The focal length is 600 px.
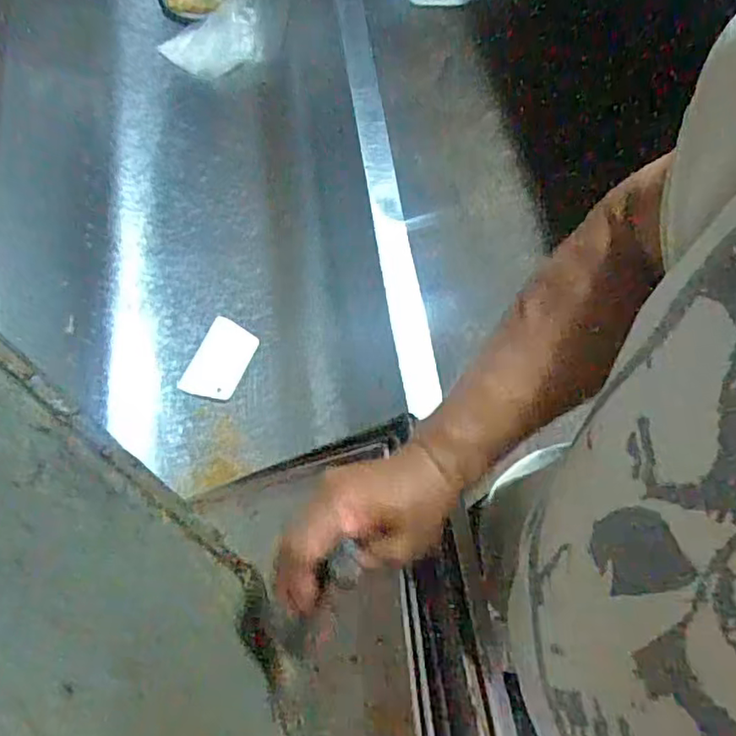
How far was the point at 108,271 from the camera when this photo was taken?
93.9 centimetres

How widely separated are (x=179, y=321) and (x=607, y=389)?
733 millimetres

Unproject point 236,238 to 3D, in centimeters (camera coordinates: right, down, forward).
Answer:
(-22.4, -22.0, 99.3)

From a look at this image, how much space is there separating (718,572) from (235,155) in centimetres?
104.8

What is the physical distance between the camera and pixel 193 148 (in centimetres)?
105.9

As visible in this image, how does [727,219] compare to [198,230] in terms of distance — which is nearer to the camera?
[727,219]

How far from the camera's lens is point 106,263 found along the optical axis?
939 millimetres

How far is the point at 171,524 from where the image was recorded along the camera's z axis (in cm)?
45.4

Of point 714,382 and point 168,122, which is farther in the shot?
point 168,122

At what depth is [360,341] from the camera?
2.883 feet

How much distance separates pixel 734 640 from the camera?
23.1 cm

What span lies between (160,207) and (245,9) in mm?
418

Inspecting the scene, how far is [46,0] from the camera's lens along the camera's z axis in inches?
37.51

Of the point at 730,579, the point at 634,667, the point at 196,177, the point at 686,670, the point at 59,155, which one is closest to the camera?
the point at 730,579

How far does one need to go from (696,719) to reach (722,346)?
0.14 m

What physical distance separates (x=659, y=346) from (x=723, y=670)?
0.436ft

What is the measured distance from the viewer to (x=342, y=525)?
15.16 inches

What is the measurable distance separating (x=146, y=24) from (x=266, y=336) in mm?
630

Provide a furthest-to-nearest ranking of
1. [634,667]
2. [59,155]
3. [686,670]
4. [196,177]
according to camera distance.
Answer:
1. [196,177]
2. [59,155]
3. [634,667]
4. [686,670]

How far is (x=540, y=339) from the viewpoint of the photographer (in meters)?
0.41

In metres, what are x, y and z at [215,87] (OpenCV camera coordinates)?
(-0.286, -0.527, 1.074)

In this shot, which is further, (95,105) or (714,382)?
(95,105)

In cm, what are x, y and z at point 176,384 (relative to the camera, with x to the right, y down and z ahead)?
(-29.6, 2.4, 91.2)
